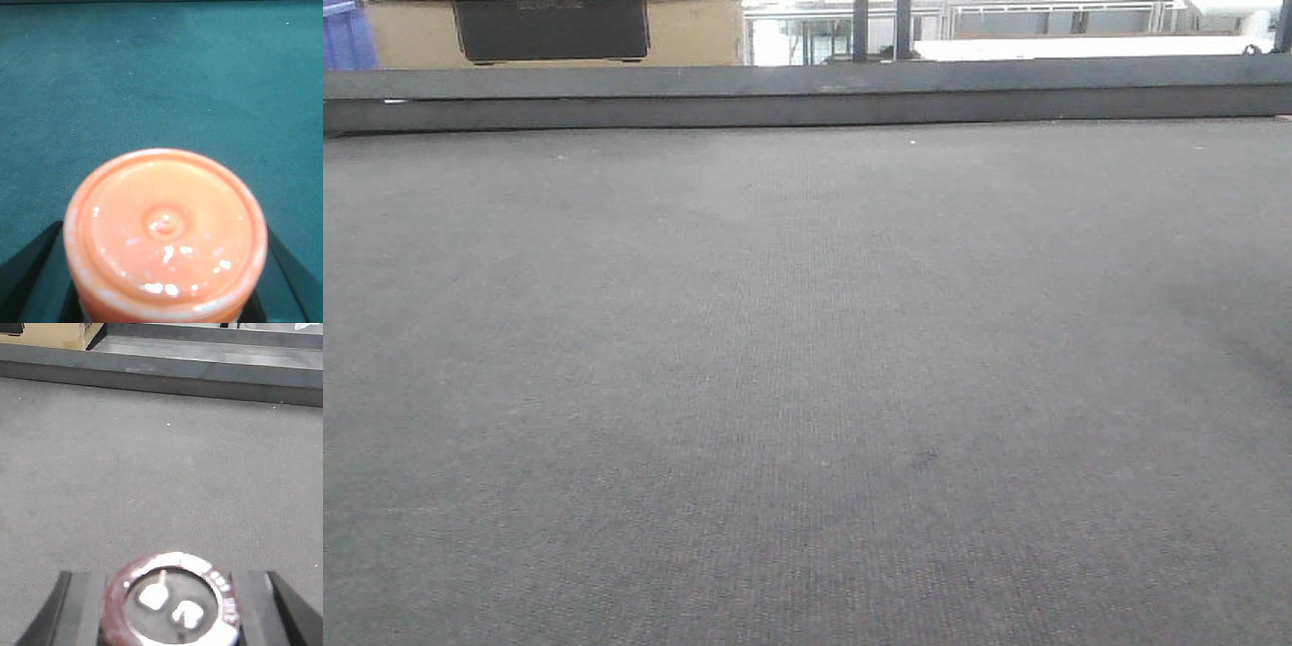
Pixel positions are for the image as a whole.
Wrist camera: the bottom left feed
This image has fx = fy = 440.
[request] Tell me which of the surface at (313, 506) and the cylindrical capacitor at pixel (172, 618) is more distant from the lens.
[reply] The surface at (313, 506)
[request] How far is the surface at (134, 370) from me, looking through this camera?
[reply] 87.2 centimetres
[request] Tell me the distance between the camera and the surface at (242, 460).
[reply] 72.0 centimetres
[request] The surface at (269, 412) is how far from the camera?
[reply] 83.2 centimetres
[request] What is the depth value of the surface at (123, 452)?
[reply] 74.1 centimetres
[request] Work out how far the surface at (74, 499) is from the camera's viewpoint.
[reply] 64.9 centimetres
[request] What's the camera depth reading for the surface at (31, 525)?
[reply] 60.9 centimetres
